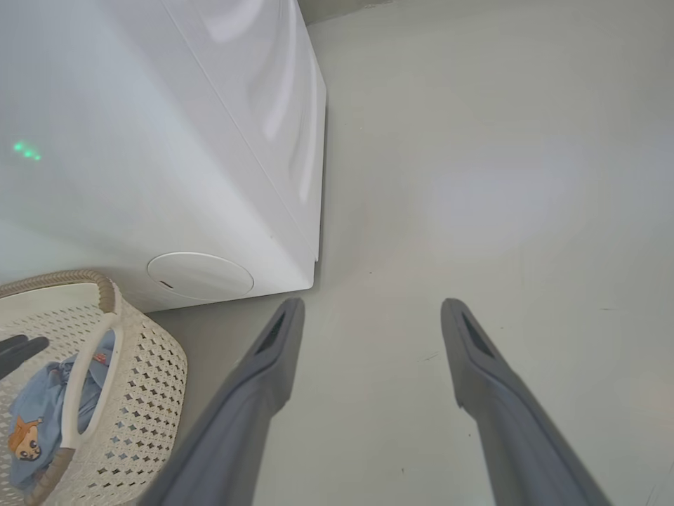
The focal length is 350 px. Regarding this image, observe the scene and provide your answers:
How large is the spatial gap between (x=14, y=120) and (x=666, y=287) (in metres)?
0.530

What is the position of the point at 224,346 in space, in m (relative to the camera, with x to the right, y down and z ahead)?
(-0.134, 0.110, 0.424)

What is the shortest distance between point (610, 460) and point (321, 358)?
0.879ft

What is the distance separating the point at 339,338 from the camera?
385mm

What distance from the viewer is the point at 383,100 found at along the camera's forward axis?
1.955 ft

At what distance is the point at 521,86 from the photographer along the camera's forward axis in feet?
1.688

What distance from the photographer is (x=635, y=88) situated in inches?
17.63

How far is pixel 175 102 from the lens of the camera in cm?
21.4

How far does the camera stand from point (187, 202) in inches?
10.95

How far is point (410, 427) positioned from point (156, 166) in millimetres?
299

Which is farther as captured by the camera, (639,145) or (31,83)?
(639,145)

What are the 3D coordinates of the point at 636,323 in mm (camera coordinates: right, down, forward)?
(275, 65, 302)

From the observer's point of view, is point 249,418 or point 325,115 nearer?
point 249,418

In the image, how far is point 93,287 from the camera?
0.376 meters

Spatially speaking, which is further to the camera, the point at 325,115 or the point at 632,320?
the point at 325,115

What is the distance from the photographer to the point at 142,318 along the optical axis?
0.355 m

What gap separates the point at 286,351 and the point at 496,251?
1.163ft

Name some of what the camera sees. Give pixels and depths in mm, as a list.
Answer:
- round cover (199, 276): 380 mm
- basket (142, 366): 344 mm
- bare grey floor (544, 211): 392 mm
- white washing machine (122, 141): 228 mm
- clothes (38, 414): 346 mm
